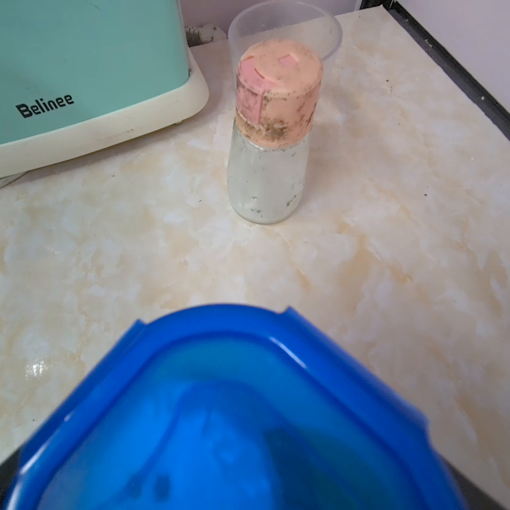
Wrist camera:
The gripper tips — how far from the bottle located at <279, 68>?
About 15.5 cm
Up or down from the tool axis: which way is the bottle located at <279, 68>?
Up
